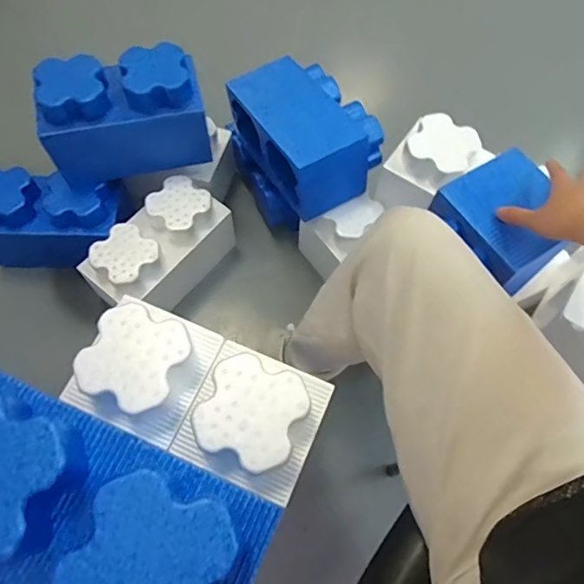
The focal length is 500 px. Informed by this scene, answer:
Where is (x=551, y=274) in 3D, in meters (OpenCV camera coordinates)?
(0.527, -0.036, 1.010)

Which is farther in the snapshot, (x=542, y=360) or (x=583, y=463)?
(x=542, y=360)

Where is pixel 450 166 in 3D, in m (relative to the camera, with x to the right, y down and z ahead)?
(0.282, -0.222, 0.883)

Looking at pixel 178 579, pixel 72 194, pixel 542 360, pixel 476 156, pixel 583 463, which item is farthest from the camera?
pixel 72 194

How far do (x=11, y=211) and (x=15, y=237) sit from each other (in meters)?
0.05

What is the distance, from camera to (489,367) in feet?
1.64

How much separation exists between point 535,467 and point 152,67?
2.785 feet

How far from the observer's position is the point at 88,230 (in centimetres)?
101.0

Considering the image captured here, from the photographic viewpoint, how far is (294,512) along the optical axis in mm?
929

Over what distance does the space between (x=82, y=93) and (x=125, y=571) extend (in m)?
0.77

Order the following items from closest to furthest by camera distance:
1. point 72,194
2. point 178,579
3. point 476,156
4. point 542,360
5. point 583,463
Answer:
point 178,579, point 583,463, point 542,360, point 476,156, point 72,194

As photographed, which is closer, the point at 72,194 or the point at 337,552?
the point at 337,552

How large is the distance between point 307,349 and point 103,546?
0.48 meters

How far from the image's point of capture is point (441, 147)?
89.5 centimetres

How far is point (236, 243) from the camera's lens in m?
1.21

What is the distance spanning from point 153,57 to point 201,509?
80.5 centimetres

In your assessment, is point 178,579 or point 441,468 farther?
point 441,468

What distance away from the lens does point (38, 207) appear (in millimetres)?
1020

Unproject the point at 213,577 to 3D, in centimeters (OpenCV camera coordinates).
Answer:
(-5.6, 20.3, 35.4)

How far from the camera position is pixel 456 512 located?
1.616 feet

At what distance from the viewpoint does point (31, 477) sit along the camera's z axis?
1.251 feet

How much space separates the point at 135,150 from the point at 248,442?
0.68 metres

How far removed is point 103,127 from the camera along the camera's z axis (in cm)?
90.2
